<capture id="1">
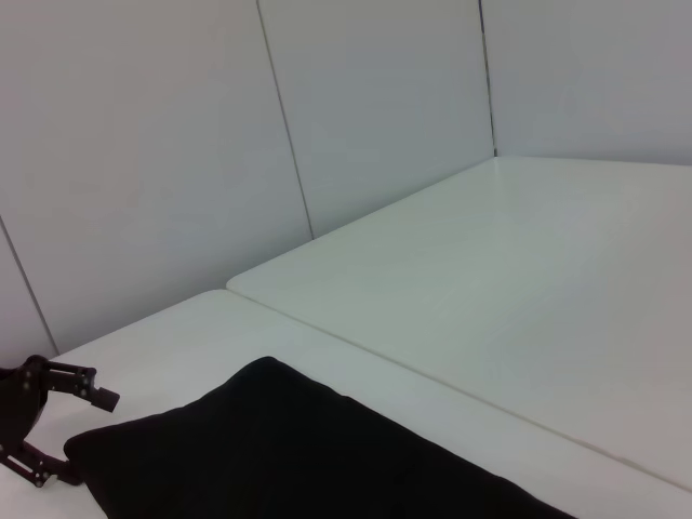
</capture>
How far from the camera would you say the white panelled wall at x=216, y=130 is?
approx. 89.4 centimeters
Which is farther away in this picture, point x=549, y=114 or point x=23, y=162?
point x=549, y=114
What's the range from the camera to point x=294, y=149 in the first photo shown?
approx. 96.6 centimeters
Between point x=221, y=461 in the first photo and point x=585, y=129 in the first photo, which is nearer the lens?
point x=221, y=461 in the first photo
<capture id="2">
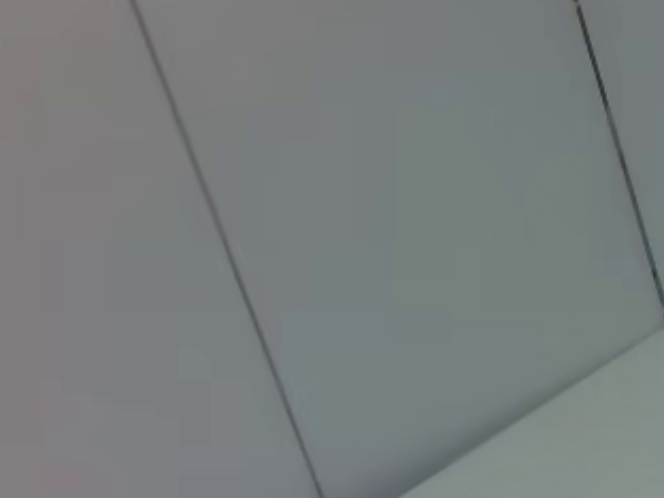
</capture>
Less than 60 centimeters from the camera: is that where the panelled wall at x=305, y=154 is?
nope
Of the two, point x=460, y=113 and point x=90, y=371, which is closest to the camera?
point x=90, y=371
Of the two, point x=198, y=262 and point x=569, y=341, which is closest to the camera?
point x=198, y=262
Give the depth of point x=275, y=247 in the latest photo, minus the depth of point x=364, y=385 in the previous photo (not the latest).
36.7 centimeters
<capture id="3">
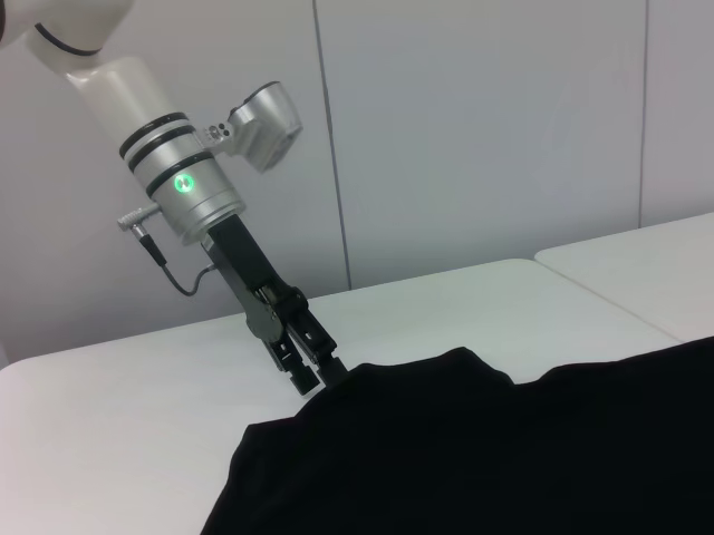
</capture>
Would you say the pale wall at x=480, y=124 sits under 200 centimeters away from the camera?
yep
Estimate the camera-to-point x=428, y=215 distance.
approx. 84.1 centimeters
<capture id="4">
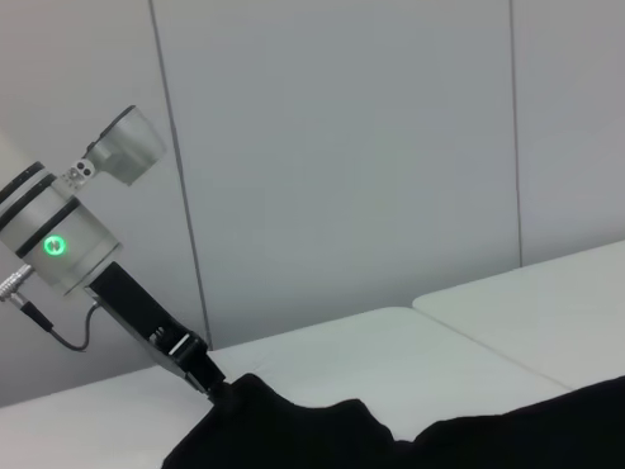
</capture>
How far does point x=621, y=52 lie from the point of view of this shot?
approx. 91.8 centimeters
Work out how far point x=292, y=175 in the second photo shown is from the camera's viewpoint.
approx. 96.2 centimeters
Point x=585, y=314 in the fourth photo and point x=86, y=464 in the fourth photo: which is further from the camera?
point x=585, y=314 in the fourth photo
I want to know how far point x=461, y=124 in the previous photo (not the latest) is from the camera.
approx. 80.7 centimeters
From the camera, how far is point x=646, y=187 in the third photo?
approx. 88.8 centimeters
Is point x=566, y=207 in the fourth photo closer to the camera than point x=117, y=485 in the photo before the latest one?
nope
